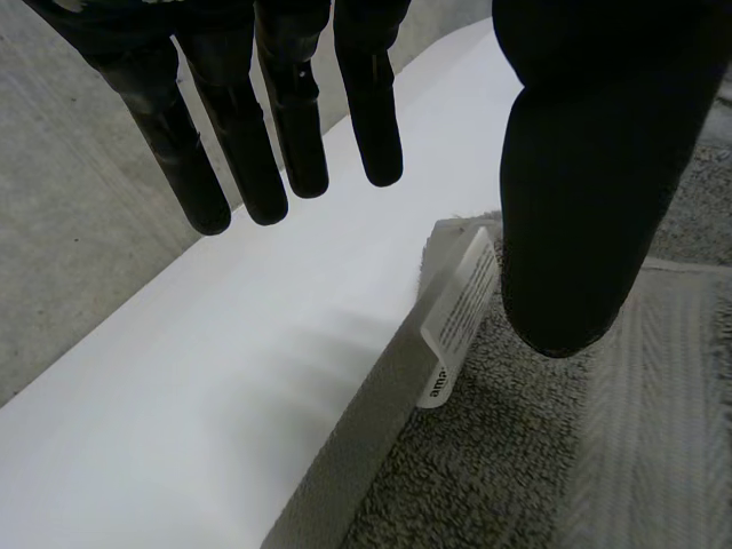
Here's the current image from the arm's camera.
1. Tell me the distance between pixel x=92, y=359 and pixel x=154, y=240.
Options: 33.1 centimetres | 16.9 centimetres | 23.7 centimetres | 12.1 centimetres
16.9 centimetres
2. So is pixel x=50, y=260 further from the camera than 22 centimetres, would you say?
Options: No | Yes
Yes
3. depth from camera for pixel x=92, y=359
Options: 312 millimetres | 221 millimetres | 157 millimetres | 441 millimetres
441 millimetres
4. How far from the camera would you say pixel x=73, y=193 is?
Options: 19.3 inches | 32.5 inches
19.3 inches
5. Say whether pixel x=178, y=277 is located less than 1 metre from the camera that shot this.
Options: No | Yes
Yes
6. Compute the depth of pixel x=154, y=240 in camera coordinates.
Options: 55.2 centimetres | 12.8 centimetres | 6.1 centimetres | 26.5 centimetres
55.2 centimetres
